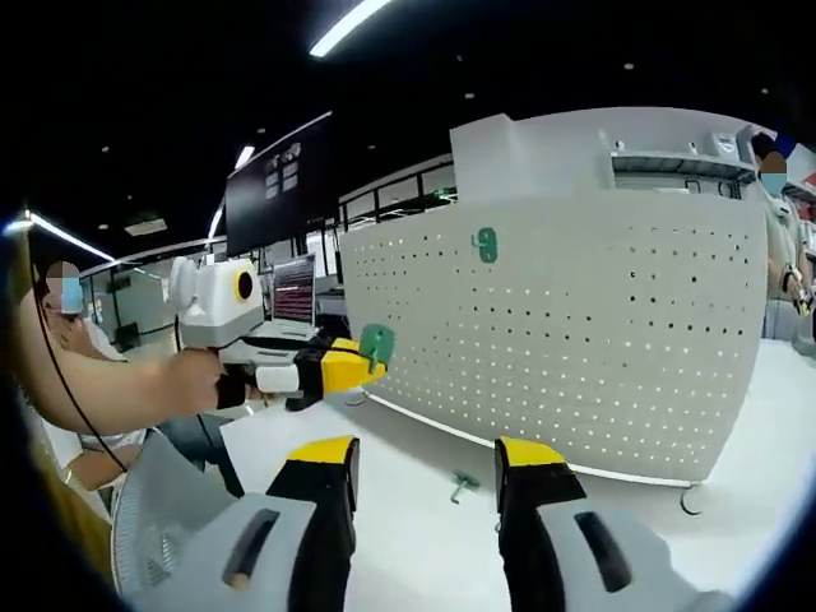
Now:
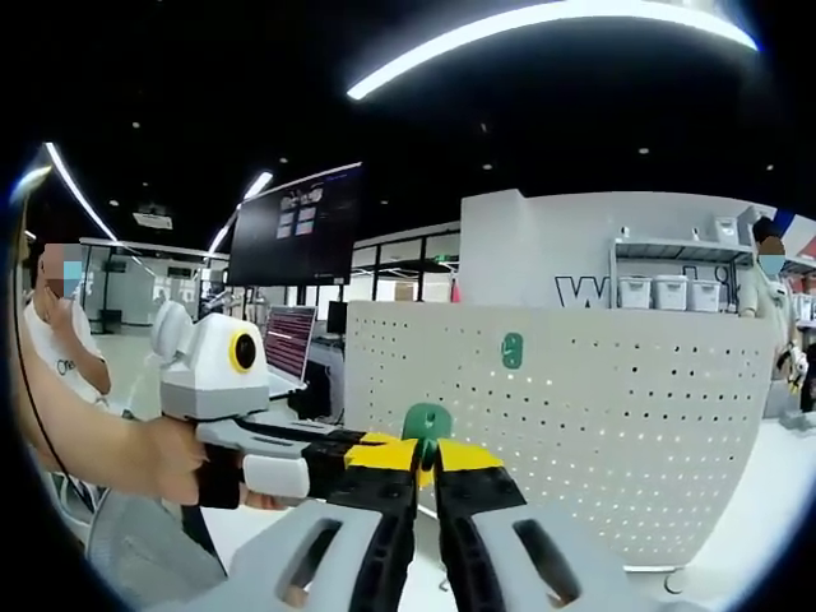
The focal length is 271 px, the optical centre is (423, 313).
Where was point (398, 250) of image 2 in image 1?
[395, 191]
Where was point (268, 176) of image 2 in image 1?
[249, 150]
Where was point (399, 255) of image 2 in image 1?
[398, 196]
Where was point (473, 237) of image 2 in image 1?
[466, 166]
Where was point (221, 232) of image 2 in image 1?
[216, 216]
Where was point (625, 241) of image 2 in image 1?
[621, 154]
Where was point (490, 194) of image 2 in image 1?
[477, 122]
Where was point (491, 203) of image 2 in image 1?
[479, 130]
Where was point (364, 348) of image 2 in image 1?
[358, 275]
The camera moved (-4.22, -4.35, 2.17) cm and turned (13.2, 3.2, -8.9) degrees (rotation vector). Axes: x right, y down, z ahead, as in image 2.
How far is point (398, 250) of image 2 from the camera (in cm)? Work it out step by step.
Same point in image 1: (395, 191)
Lens distortion: too large to triangulate
Depth ~ 470.3 cm
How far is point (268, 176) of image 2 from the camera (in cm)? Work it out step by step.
Same point in image 1: (249, 150)
Lens distortion: too large to triangulate
Depth ~ 239.8 cm
